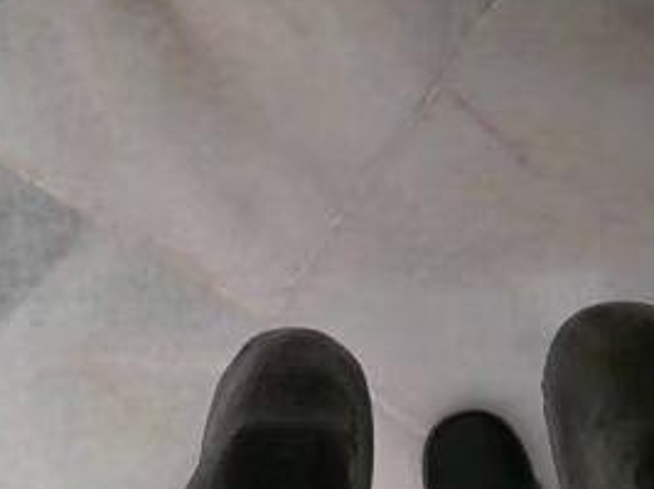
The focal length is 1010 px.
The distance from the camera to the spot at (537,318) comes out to 25.3 inches.
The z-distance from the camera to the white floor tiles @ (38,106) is 27.1 inches.
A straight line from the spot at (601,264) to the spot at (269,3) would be 11.1 inches long.
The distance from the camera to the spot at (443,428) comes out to 24.9 inches.
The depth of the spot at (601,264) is 25.3 inches.
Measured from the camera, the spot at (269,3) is 27.1 inches away.
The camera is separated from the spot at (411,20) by 26.7 inches.
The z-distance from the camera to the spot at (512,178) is 25.8 inches.
